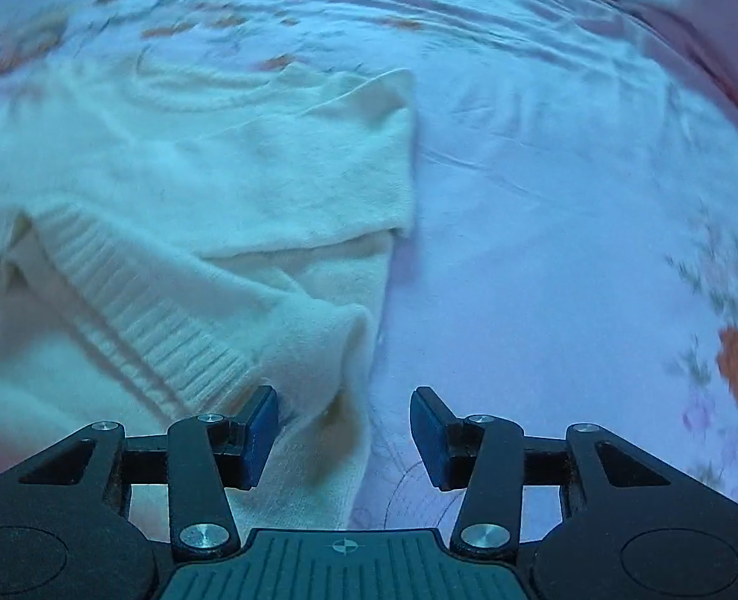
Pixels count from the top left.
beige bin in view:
NO.
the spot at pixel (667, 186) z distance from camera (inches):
13.0
